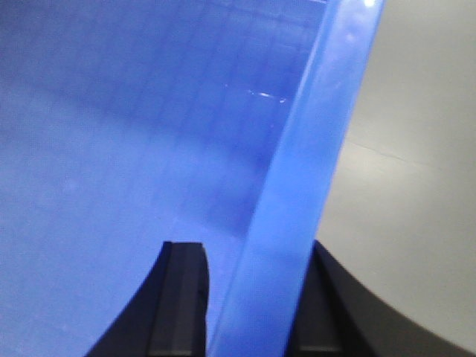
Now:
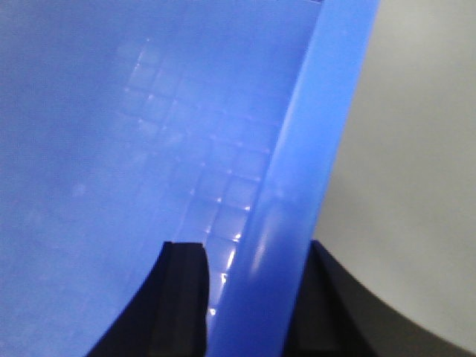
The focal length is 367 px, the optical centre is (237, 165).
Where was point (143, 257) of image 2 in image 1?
[144, 245]
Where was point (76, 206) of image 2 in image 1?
[79, 194]
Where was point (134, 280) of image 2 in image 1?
[136, 267]
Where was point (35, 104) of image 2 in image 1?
[37, 92]
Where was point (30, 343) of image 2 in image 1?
[32, 328]
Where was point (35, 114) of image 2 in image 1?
[37, 101]
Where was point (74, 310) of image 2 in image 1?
[76, 296]
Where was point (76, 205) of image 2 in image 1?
[79, 193]
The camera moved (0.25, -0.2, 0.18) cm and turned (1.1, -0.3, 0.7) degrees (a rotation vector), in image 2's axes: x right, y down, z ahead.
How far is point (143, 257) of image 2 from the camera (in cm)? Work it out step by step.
In image 1: (144, 245)
Lens distortion: small
Corrected for the turn = (144, 245) rotated by (-1.1, 0.3, -0.7) degrees = (147, 253)
Disparity in x = 147 - 143 = 4 px, too small to triangulate
Estimated depth ~ 24.1 cm
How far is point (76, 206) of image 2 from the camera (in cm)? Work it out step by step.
In image 1: (79, 194)
Lens distortion: small
Corrected for the turn = (79, 194) rotated by (-1.1, 0.3, -0.7) degrees = (81, 203)
Disparity in x = 81 - 76 = 5 px, too small to triangulate
Estimated depth ~ 25.4 cm
